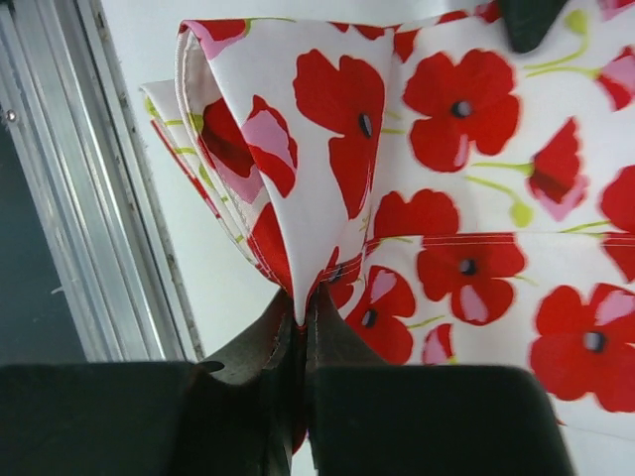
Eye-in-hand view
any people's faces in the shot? no, none
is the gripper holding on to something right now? yes, some fabric
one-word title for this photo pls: Poppies
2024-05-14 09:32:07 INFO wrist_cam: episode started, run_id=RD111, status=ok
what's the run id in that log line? RD111
Distance, the spot at (377, 237) to the spot at (334, 316), in m? Roughly is fine. Estimated: 0.13 meters.
How far away does the metal rail at pixel (89, 198) sit from the point where this was shot, in m? Roughly is fine. 0.32 meters from the camera.
Taking depth into account, what's the distance between the spot at (524, 357) and the metal rail at pixel (89, 198), in m? Roughly is fine. Just about 0.34 meters.
What's the distance from my viewpoint to the spot at (532, 102), in m? Roughly is fine. 0.19 meters, roughly.
